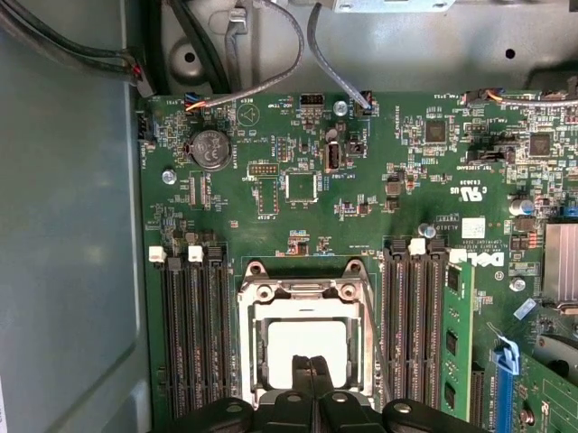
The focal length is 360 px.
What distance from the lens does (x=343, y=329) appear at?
195 millimetres

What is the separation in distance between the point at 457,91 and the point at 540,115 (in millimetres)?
45

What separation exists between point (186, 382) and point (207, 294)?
54 mm

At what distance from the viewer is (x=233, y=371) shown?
205 mm

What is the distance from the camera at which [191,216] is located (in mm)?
199

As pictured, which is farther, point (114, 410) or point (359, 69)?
point (359, 69)

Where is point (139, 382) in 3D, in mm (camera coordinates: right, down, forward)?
(-83, 90, 197)

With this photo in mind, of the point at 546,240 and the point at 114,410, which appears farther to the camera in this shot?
the point at 546,240

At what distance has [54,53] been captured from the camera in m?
0.116

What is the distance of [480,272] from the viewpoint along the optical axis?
201 mm

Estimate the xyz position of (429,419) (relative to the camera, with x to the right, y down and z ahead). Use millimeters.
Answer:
(38, 54, 96)

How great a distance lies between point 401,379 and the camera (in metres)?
0.203

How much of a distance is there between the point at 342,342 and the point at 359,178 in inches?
3.58

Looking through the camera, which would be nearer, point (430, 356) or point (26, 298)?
point (26, 298)

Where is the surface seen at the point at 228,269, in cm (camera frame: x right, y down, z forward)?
(-3.4, 2.7, 20.1)

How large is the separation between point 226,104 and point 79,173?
0.084 meters

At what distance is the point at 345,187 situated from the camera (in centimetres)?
19.7

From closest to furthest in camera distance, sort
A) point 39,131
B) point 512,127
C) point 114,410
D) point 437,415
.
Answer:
1. point 437,415
2. point 39,131
3. point 114,410
4. point 512,127

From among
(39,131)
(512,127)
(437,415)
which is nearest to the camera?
(437,415)

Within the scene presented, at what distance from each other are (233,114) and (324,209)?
0.072 m

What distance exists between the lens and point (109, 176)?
0.556ft

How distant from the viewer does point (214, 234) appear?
200 mm

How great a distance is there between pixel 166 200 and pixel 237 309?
0.073 metres
